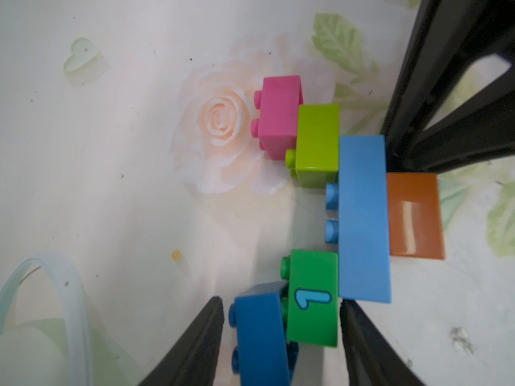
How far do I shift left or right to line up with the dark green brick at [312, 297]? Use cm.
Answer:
Right: 1.1 cm
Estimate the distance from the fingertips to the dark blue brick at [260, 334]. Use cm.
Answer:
About 1.3 cm
